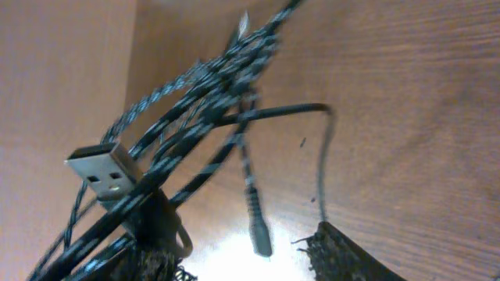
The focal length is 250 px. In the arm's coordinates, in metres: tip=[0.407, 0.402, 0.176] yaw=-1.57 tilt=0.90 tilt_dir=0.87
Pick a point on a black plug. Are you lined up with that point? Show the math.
Black plug: pixel (259, 230)
Spot straight below the gripper: (389, 195)
Gap right in the picture ≈ -0.152 m
Gap up in the picture ≈ -0.057 m
Picture right, in the arm's axes = (cos(yaw), sin(yaw)) = (cos(-1.57), sin(-1.57)) = (0.001, -1.000)
Picture up, in the arm's axes = (-sin(yaw), cos(yaw)) = (1.000, 0.001)
Move = gap right × picture right + gap up × picture up = -0.152 × (0.001, -1.000) + (-0.057) × (1.000, 0.001) = (-0.057, 0.152) m
New position = tip + move = (0.407, 0.402) + (-0.057, 0.152) = (0.350, 0.554) m
Length of the move = √((-0.057)² + 0.152²) = 0.162 m
Lined up (within 0.02 m)? 0.162 ≥ 0.02, so no
